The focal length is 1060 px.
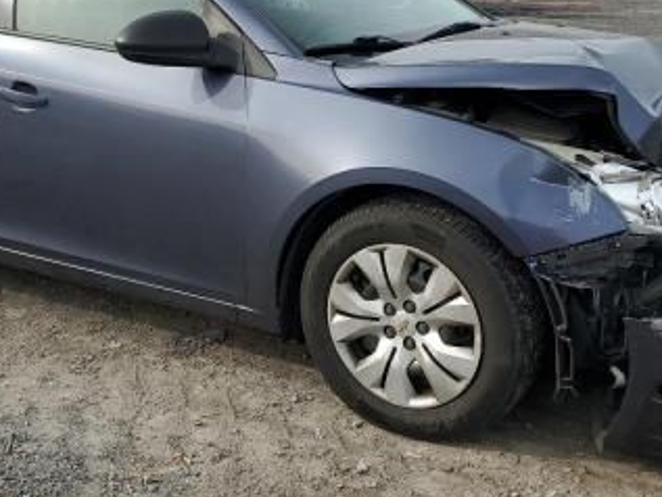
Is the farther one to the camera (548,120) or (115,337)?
(115,337)

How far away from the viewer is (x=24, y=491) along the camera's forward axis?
2.98m

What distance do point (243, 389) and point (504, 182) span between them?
1.22 meters

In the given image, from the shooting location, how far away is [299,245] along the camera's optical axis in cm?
332

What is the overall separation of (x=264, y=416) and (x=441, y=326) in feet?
2.28

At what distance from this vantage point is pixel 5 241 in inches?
154

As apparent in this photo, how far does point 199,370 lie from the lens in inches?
147

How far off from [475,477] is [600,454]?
0.42 m

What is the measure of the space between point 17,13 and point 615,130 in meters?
2.13

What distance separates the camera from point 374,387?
3273 millimetres

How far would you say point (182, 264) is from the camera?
352 centimetres

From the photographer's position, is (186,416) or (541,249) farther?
(186,416)

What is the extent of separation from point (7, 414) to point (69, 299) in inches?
37.5

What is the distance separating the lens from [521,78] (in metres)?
3.08

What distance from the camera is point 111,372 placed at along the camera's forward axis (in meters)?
3.70

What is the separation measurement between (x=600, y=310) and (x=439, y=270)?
45 cm

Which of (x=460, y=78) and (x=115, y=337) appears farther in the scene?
(x=115, y=337)

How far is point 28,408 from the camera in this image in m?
3.45

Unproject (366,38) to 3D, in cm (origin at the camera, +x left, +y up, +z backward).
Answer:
(-12, 71, -357)

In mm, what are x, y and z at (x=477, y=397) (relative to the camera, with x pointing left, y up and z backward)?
(-414, -422, -3118)

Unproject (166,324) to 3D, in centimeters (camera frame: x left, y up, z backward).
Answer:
(63, -29, -409)
